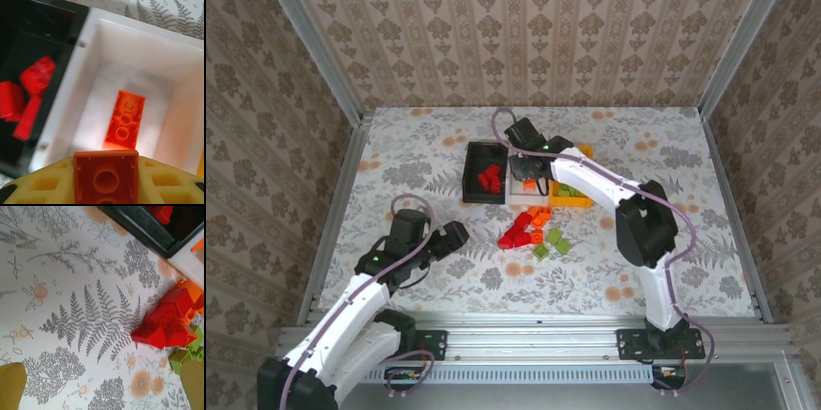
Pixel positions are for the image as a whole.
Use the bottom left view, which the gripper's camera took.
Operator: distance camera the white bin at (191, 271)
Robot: 0.262 m
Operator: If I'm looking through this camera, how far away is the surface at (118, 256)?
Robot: 0.223 m
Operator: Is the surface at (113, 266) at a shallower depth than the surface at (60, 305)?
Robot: no
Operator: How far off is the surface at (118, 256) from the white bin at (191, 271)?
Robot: 0.127 m
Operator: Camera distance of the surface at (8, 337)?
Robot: 0.151 m
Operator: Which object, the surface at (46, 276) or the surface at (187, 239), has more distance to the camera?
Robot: the surface at (187, 239)
